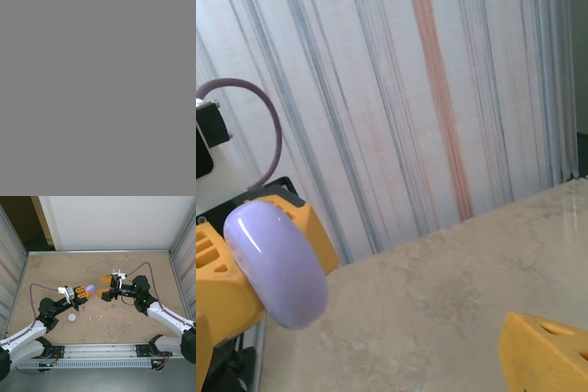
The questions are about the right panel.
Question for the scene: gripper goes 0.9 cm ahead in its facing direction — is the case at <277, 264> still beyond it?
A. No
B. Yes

B.

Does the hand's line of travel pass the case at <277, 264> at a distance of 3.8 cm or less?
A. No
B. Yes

B.

